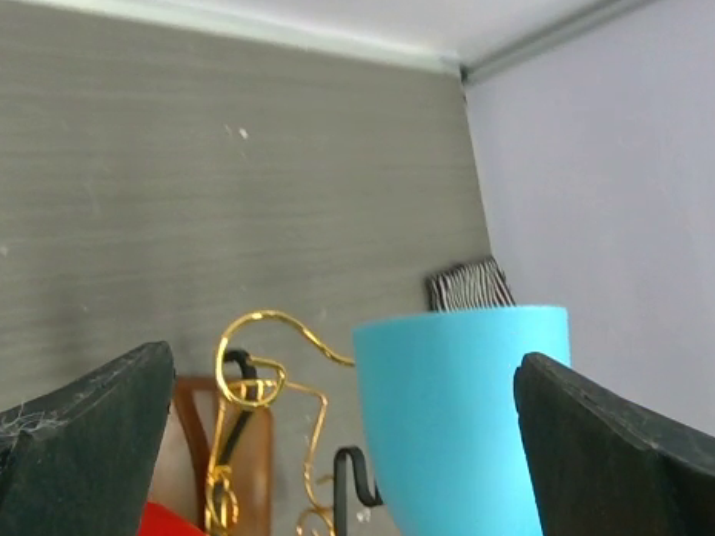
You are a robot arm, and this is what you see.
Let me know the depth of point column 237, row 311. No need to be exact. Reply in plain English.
It's about 60 cm away.
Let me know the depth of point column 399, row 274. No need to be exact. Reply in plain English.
It's about 75 cm away.
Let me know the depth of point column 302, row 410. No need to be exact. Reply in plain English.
It's about 63 cm away.
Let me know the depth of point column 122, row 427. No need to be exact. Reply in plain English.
It's about 11 cm away.
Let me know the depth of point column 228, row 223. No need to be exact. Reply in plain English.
It's about 60 cm away.
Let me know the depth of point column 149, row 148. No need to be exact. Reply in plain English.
It's about 56 cm away.
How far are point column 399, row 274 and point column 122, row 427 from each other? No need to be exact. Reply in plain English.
About 65 cm apart.
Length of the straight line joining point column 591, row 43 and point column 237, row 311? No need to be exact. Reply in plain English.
Close to 59 cm.
